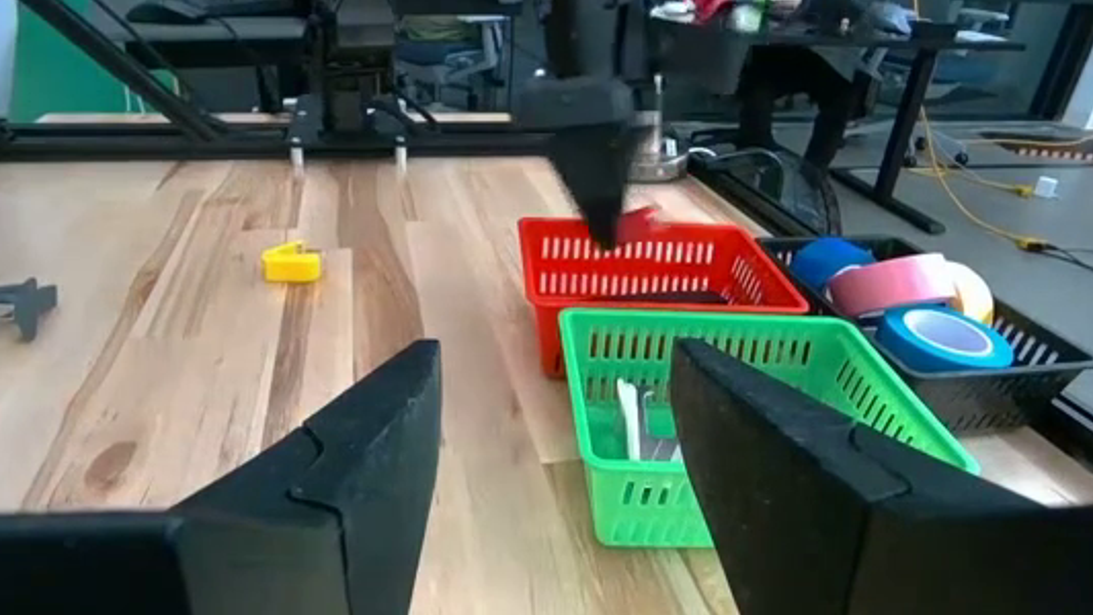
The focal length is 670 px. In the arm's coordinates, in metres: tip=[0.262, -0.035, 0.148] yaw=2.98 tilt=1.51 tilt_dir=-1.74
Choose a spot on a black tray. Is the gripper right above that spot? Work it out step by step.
Black tray: at (979, 400)
Going straight down, the gripper lands: below the image
Gap right in the image ≈ 0.237 m
Gap up in the image ≈ 0.181 m
Image right, in the arm's axes = (cos(yaw), sin(yaw)) = (cos(2.98), sin(2.98)) = (-0.987, 0.161)
Image up, in the arm's axes = (-sin(yaw), cos(yaw)) = (-0.161, -0.987)
Move = gap right * image right + gap up * image up = 0.237 * (-0.987, 0.161) + 0.181 * (-0.161, -0.987) = (-0.263, -0.140) m
Target = tip + move = (0.262, -0.035) + (-0.263, -0.140) = (-0.001, -0.175) m
Length of the move = sqrt((-0.263)^2 + (-0.140)^2) = 0.298 m
Lined up (within 0.02 m)? 0.298 >= 0.02, so no
